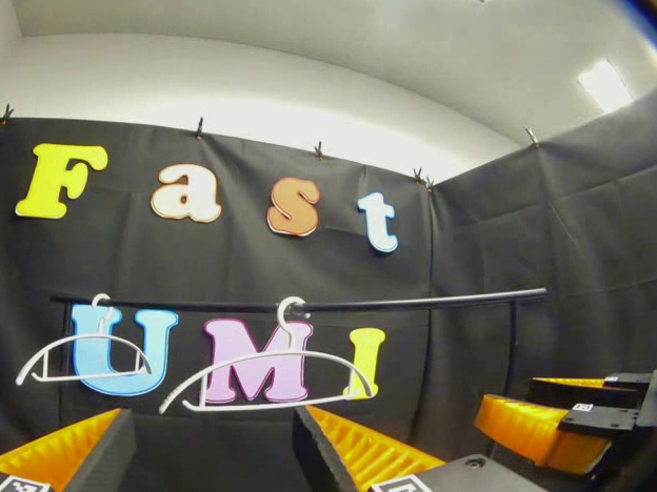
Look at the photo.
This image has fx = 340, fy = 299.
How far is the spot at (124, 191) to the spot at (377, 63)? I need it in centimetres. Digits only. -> 209.8
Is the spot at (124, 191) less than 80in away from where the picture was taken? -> Yes
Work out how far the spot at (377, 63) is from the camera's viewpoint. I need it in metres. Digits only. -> 2.149
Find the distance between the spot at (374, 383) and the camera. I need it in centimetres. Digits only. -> 111.8
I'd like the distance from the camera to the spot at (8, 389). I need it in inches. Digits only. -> 20.9
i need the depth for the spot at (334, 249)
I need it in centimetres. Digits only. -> 119.0
